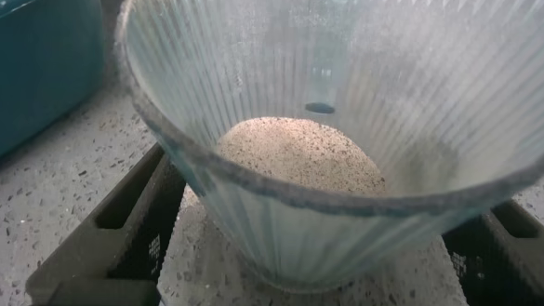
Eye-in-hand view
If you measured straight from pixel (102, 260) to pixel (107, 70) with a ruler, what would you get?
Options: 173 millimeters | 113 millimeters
173 millimeters
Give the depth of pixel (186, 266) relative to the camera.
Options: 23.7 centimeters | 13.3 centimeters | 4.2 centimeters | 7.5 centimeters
13.3 centimeters
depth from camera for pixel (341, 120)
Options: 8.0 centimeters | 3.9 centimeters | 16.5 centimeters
16.5 centimeters
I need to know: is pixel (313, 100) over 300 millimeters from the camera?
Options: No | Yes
No
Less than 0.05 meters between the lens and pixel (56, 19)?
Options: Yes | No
No
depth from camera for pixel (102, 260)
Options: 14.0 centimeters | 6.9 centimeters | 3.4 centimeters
6.9 centimeters
